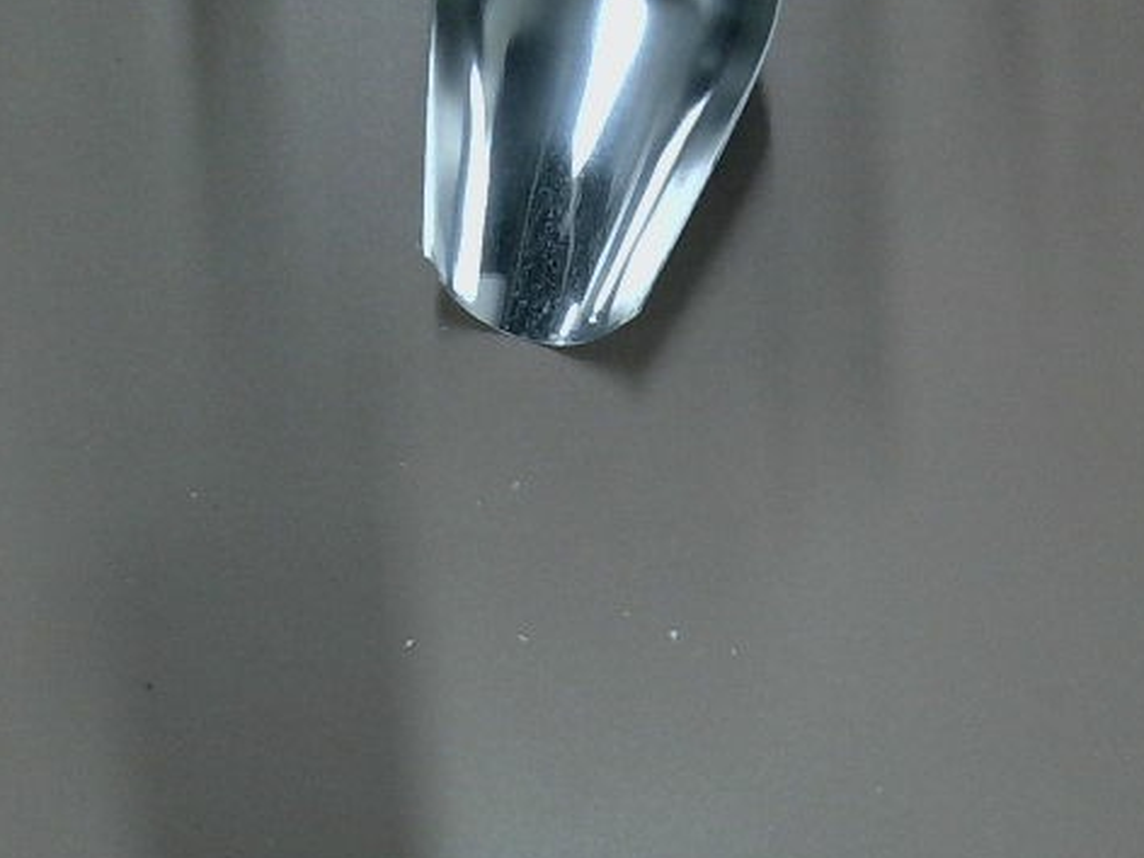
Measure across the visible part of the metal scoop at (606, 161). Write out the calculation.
Real size ≈ 8.2 cm
Endpoints: (428, 155), (714, 165)
Size in the image = √((714 − 428)² + (165 − 155)²) = 286 px
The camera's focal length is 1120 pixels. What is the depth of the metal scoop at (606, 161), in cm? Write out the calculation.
Depth = focal length × real size ÷ size in the image = 1120 × 8.2 ÷ 286 = 32.1 cm
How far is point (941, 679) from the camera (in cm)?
35.3
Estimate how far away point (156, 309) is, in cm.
35.1
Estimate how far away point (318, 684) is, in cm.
35.4
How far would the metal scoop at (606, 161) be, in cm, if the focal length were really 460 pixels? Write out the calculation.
Depth = focal length × real size ÷ size in the image = 460 × 8.2 ÷ 286 = 13.2 cm
